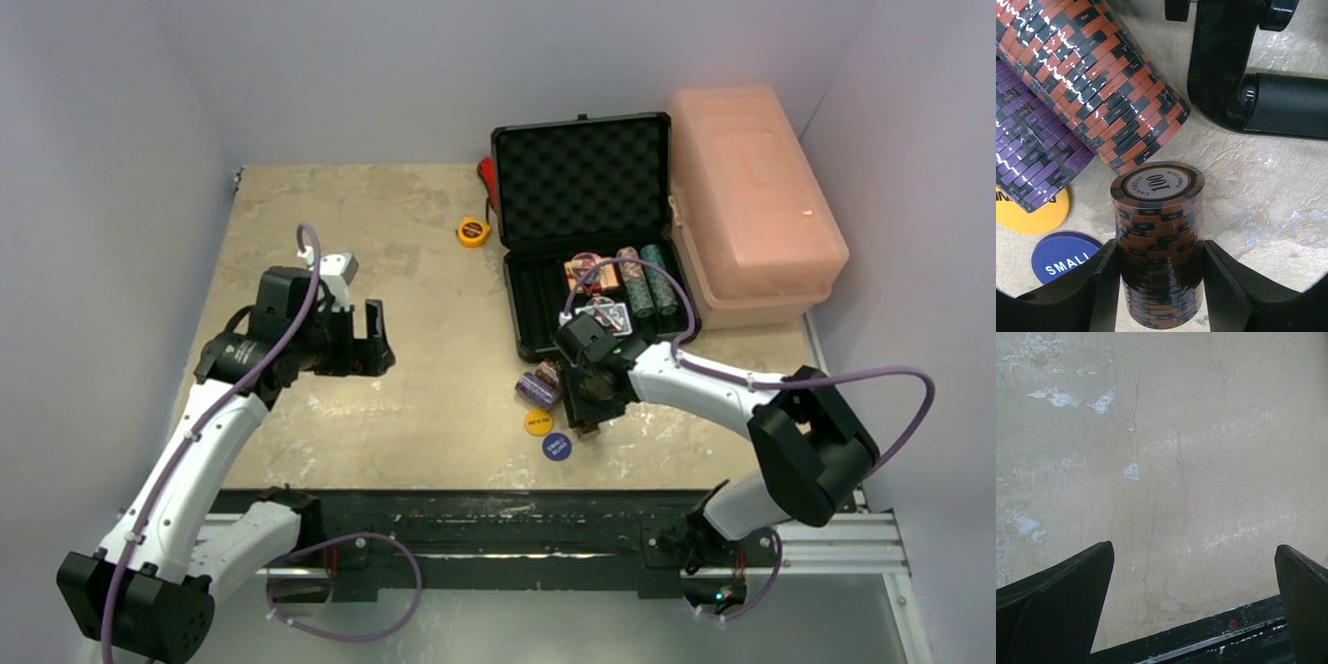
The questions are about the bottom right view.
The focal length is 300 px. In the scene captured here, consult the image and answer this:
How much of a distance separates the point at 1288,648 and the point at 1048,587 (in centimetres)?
36.6

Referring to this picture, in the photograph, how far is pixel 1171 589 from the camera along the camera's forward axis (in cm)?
33.0

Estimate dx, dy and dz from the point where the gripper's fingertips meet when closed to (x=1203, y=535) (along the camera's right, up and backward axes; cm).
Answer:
(3.1, -1.6, -17.8)

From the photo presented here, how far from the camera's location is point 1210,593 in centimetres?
33.7

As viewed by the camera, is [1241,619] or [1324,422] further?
[1241,619]

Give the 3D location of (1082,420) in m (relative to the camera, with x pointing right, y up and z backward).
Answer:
(-0.073, 0.073, -0.294)

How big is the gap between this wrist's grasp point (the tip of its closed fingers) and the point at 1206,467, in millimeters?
179

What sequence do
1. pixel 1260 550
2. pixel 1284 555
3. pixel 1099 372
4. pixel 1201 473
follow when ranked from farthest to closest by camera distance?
pixel 1260 550 > pixel 1201 473 > pixel 1099 372 > pixel 1284 555

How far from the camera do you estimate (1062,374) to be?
28.7cm

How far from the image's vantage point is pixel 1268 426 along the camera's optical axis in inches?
12.42

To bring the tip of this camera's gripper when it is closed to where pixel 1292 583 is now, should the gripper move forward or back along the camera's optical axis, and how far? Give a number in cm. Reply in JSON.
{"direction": "back", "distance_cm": 3.7}

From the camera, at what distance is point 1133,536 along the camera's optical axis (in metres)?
0.316

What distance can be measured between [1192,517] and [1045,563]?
0.499 feet

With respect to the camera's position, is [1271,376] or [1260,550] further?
[1260,550]

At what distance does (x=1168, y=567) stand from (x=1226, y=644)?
0.124 metres

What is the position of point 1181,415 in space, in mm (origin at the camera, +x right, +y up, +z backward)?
(21, 84, -304)

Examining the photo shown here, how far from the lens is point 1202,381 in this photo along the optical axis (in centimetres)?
30.1

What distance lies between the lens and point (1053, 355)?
0.284m

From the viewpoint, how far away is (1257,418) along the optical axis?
1.026 ft

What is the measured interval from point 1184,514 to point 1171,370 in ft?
0.478

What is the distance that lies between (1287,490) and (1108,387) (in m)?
0.220

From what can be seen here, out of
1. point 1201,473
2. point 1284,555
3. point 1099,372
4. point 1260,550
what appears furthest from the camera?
point 1260,550

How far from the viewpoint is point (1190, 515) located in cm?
32.0

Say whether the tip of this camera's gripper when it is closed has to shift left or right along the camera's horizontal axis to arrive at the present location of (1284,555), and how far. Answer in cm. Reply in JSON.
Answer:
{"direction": "right", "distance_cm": 3.7}

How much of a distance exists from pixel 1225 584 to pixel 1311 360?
271mm

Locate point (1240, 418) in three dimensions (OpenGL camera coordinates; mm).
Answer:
(84, 85, -310)

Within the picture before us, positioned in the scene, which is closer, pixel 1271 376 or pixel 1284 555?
pixel 1284 555
